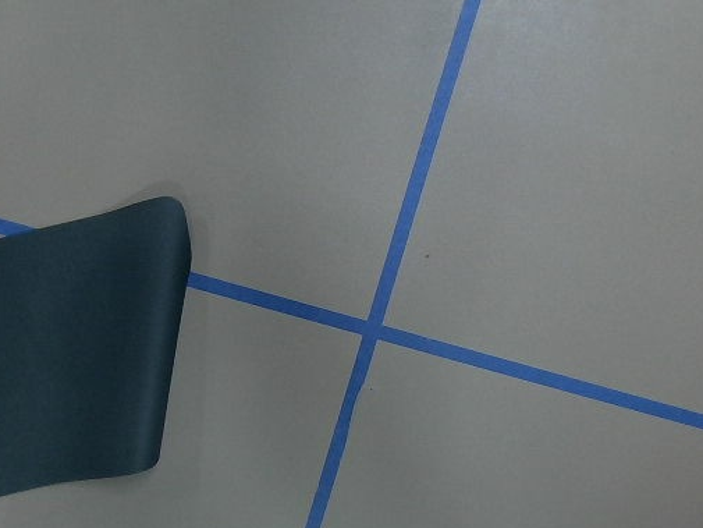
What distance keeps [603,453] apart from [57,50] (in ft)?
1.45

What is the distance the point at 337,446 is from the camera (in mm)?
427

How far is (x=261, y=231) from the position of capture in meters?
0.42

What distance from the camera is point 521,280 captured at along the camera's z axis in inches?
16.53

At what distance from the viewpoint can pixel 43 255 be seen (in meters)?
0.41

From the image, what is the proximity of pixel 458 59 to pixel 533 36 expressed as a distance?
4.9 centimetres

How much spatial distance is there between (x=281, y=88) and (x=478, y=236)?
0.514 feet

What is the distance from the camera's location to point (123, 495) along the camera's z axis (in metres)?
0.43

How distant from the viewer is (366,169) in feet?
1.36

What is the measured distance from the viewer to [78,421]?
1.371 feet

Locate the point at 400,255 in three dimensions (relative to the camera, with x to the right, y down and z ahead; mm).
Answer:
(32, -5, 418)

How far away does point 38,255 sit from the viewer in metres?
0.41

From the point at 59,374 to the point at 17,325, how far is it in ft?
0.14

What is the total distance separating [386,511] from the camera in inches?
16.93

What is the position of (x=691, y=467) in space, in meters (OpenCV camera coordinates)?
(0.232, 0.139, 0.430)

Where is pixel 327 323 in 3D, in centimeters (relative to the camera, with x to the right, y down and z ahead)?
(-1.5, 3.9, 42.1)

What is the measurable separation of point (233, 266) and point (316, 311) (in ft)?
0.20

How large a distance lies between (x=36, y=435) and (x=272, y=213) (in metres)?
0.21
